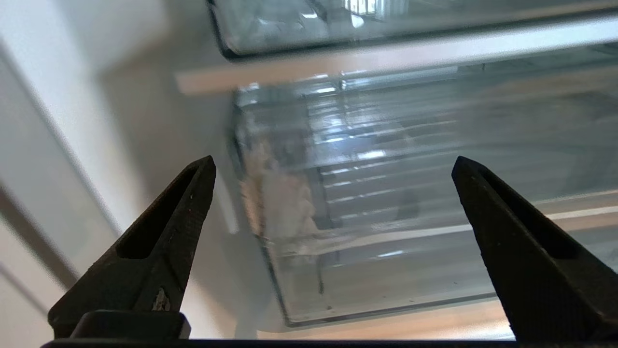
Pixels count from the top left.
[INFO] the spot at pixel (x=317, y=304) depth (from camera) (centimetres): 22.9
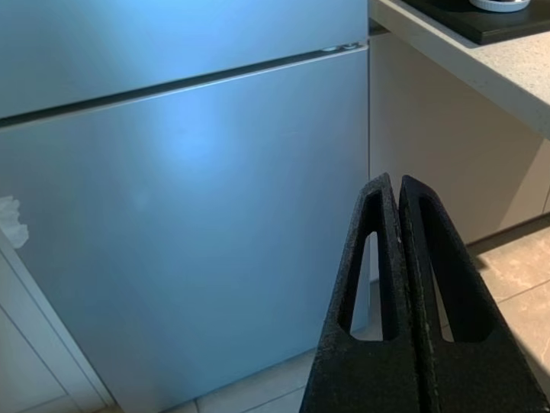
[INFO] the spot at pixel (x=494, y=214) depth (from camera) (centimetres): 131.2
